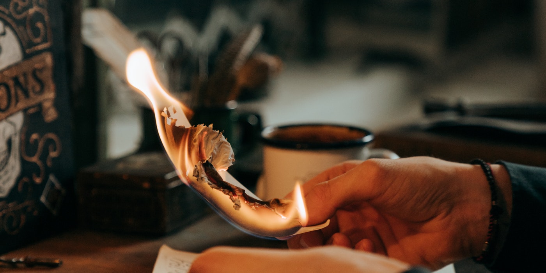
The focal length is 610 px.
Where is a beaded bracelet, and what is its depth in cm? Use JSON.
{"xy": [492, 212], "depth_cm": 43.2}
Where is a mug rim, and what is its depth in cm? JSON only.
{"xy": [315, 144], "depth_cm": 45.5}
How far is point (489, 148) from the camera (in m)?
0.608
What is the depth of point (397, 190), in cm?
41.5
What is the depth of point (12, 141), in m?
0.429
